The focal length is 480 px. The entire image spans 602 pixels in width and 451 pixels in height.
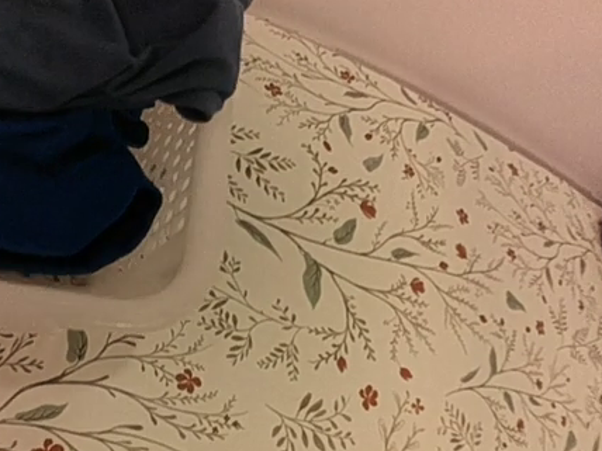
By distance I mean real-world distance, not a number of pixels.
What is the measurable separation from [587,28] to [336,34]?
0.269 meters

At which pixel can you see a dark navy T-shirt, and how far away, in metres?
(89, 11), 0.198 metres

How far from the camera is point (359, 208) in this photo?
1.255 feet

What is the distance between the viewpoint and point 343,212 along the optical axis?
14.67 inches

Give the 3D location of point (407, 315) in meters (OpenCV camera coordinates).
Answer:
(0.083, 0.069, 0.360)

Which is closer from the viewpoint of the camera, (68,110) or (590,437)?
(68,110)

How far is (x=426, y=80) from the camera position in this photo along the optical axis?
1.688 ft

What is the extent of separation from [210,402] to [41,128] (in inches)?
7.00

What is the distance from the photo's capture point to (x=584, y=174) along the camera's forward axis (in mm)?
628

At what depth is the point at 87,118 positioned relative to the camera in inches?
8.66

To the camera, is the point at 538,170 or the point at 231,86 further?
the point at 538,170

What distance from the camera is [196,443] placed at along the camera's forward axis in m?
0.248

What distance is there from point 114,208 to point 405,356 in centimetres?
23.6

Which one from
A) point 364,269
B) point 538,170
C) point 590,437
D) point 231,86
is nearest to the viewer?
point 231,86

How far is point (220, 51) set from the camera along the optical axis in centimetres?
18.9

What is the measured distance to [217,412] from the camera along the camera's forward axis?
0.262 meters

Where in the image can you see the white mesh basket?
[4,295]

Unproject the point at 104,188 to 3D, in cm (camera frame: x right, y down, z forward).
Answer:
(-9.6, -1.9, 22.2)

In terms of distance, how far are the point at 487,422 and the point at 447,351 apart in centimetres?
7.3
